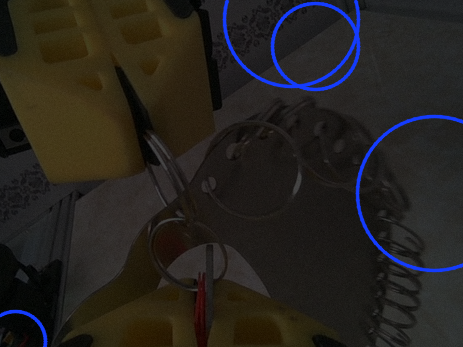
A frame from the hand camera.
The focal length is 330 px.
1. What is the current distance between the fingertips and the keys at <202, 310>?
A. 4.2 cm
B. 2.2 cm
B.
